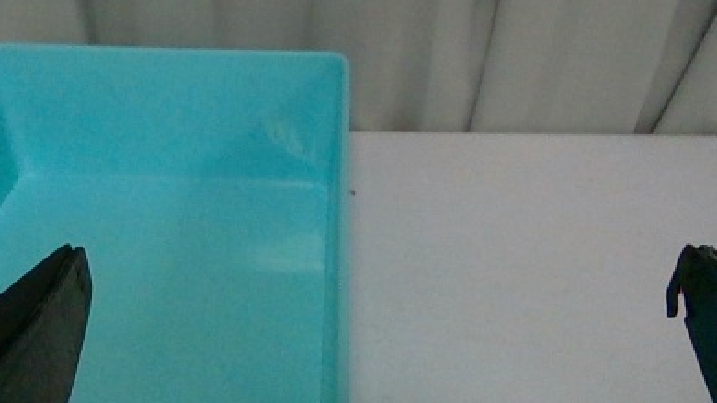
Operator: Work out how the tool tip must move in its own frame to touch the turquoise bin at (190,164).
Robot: 89 mm to the left, 228 mm down, 343 mm forward.
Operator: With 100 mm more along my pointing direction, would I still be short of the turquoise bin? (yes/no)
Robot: Yes.
